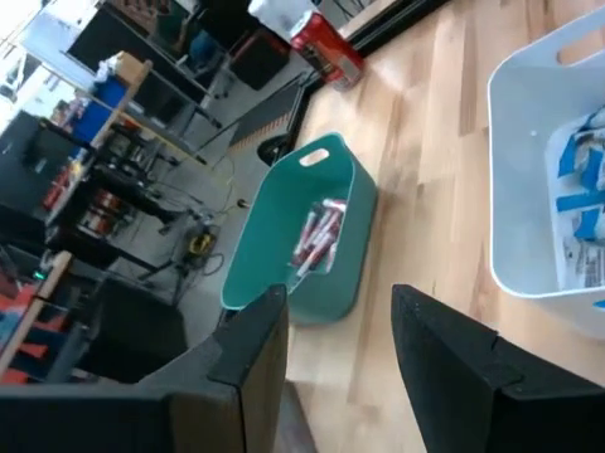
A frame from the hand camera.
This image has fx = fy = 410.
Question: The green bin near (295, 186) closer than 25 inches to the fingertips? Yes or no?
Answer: yes

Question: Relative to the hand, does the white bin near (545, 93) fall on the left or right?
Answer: Right, I think.

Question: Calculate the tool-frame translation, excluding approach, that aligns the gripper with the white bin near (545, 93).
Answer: Move 0.170 metres to the right and 0.048 metres up.

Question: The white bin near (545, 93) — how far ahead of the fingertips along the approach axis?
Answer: Still 0.225 metres.

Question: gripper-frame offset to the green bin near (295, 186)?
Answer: Using the gripper's own axes, the move from the fingertips to the green bin near (295, 186) is 0.022 metres to the left, 0.073 metres down and 0.421 metres forward.

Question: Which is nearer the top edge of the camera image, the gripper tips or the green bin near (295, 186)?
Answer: The green bin near (295, 186) is nearer the top of the camera image than the gripper tips.

